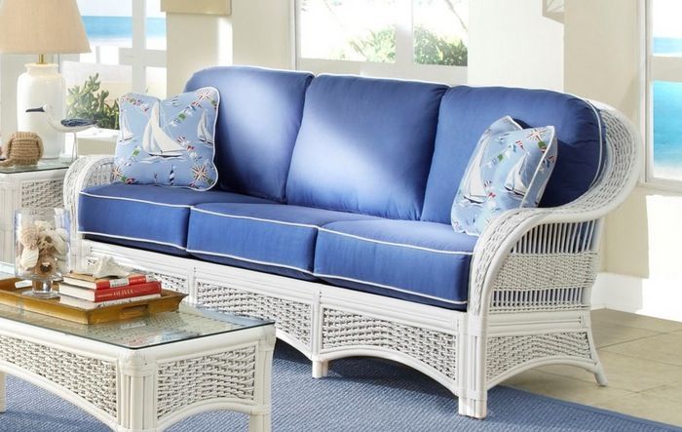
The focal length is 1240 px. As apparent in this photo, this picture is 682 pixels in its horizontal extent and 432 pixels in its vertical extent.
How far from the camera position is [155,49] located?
23.8 ft

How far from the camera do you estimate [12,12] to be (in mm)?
5301

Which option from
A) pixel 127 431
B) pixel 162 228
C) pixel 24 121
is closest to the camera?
pixel 127 431

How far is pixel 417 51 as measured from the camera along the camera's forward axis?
5.61 m

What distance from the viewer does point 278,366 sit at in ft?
13.6

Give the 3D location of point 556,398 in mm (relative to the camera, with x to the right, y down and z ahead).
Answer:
(656, 554, 3779)

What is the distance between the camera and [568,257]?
150 inches

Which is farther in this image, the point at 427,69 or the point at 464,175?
the point at 427,69

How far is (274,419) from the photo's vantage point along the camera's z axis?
3500mm

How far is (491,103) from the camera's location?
4.09 m

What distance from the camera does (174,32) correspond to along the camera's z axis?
6.36 meters

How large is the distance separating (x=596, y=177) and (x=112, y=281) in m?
1.64

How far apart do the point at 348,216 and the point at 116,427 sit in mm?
1561

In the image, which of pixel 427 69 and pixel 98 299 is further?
pixel 427 69

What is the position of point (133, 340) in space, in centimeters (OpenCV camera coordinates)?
(-47, 29, 285)

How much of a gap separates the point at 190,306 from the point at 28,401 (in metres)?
0.75

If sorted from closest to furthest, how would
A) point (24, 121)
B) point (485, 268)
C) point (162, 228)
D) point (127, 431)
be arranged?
point (127, 431) → point (485, 268) → point (162, 228) → point (24, 121)

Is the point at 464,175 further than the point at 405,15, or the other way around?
the point at 405,15

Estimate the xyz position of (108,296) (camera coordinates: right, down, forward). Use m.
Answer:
(-0.57, 0.20, 3.05)

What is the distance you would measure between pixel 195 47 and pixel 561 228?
3016 mm

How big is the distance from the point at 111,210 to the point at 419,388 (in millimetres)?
1438

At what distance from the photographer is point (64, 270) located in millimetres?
3236

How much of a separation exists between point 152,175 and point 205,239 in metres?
0.67
